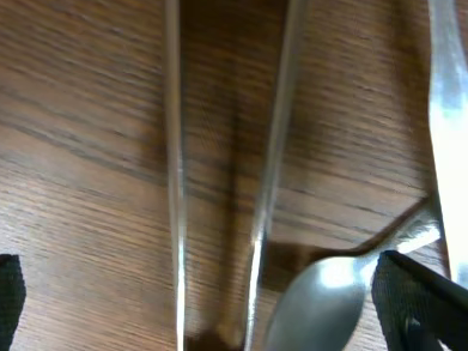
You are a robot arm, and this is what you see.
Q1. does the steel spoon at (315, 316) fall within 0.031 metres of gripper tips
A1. No

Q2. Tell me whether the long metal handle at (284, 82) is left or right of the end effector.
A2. Right

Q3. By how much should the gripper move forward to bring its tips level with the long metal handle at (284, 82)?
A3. 0.033 metres

